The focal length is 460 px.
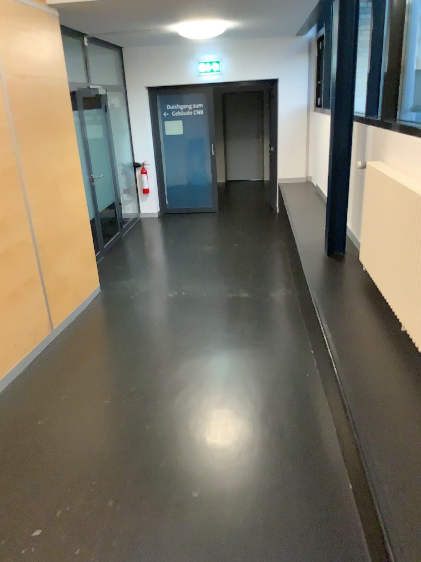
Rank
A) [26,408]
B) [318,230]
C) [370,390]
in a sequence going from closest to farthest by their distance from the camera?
[370,390]
[26,408]
[318,230]

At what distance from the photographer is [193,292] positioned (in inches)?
184

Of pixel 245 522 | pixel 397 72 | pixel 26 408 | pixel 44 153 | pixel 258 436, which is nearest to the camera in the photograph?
pixel 245 522

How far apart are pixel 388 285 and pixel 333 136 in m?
1.91

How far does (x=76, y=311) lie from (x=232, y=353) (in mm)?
1637

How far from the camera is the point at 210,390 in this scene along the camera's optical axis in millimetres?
2848

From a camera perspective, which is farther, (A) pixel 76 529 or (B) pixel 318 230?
(B) pixel 318 230

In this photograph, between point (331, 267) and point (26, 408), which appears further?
point (331, 267)

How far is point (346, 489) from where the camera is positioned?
6.34 feet

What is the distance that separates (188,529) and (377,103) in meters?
3.19

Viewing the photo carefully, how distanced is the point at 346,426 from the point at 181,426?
2.97ft

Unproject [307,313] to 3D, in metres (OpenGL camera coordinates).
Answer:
(0.82, -0.33, -3.91)

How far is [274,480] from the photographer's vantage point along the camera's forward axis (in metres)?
2.07

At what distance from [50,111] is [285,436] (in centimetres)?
305

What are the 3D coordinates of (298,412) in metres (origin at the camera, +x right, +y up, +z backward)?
(0.49, -0.76, -2.58)

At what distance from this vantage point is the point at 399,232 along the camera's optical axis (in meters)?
2.64

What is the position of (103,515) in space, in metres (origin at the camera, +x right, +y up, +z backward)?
(-0.44, -1.00, -1.93)

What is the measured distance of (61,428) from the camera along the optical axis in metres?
2.54

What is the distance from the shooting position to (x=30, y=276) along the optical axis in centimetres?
336

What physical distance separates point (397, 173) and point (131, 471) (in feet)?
7.33

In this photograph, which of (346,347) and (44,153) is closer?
(346,347)

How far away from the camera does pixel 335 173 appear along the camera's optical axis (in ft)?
13.6

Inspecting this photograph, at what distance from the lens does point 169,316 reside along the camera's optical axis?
13.4ft
